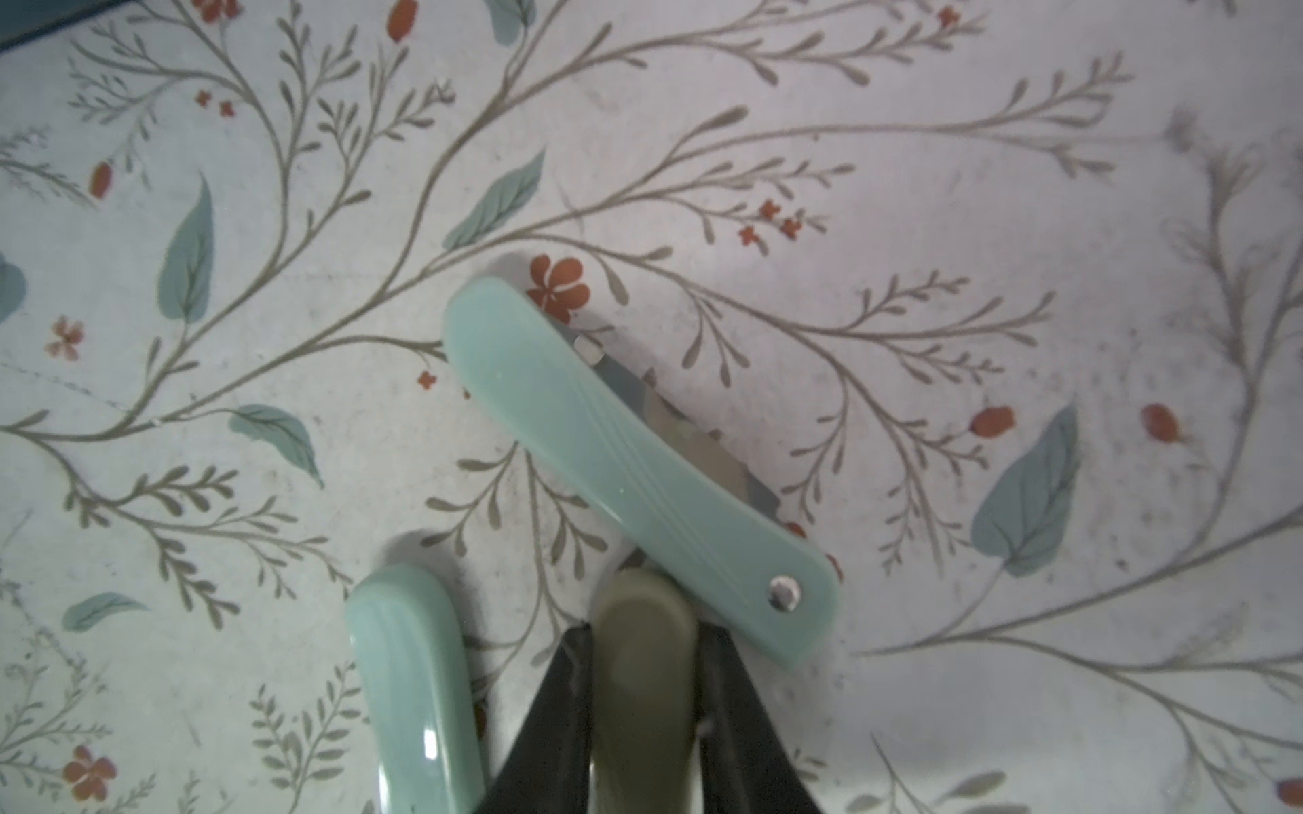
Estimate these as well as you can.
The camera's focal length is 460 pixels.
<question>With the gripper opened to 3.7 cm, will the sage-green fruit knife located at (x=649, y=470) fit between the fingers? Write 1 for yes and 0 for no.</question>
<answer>1</answer>
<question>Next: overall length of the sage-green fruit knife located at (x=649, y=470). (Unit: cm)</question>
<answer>10.1</answer>
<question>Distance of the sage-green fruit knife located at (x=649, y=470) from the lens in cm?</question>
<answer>9.5</answer>
